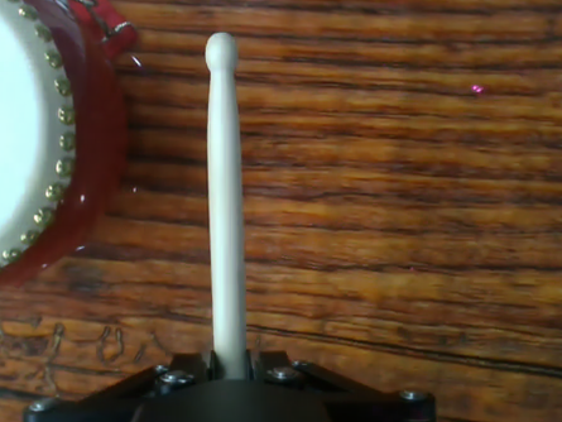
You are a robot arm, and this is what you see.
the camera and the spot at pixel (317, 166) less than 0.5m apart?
yes
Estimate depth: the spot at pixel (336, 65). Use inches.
approx. 14.6in
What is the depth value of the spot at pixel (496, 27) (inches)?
approx. 14.5in
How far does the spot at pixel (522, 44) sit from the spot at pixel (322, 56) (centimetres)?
approx. 12.4cm
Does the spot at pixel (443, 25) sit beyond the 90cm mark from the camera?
no
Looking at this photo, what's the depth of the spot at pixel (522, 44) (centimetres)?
approx. 37.0cm
